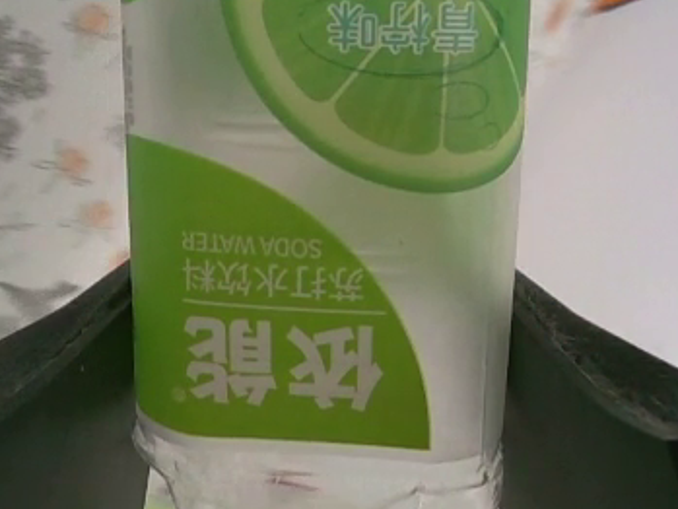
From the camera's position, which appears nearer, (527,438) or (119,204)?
(527,438)

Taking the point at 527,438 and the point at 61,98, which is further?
the point at 61,98

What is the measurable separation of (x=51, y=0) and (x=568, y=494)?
24.0 centimetres

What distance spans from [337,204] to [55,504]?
45 mm

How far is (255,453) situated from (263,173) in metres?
0.04

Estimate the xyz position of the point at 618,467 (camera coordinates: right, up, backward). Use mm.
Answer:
(25, -19, -71)

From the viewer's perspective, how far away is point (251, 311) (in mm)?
100

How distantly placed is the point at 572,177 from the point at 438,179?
688 mm

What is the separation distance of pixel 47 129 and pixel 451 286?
0.767 feet

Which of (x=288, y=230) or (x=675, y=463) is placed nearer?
(x=675, y=463)

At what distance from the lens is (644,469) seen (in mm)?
65

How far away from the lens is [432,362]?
10.2 cm

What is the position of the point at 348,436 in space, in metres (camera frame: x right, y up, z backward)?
(0.001, -0.024, -0.105)

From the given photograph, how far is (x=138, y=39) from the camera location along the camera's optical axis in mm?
93

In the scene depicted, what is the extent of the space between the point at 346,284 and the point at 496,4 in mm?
39

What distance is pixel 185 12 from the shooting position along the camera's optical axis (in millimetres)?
89

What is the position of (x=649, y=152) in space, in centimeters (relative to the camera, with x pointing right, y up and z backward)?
(29.8, 9.8, -72.8)

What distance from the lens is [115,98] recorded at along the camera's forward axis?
0.31 m

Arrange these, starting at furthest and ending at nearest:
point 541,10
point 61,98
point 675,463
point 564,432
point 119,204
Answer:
1. point 541,10
2. point 119,204
3. point 61,98
4. point 564,432
5. point 675,463

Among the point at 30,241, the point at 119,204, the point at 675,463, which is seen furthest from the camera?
the point at 119,204

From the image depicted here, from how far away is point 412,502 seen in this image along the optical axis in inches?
4.35

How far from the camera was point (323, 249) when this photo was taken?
96 mm

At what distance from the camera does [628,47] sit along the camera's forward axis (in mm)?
760
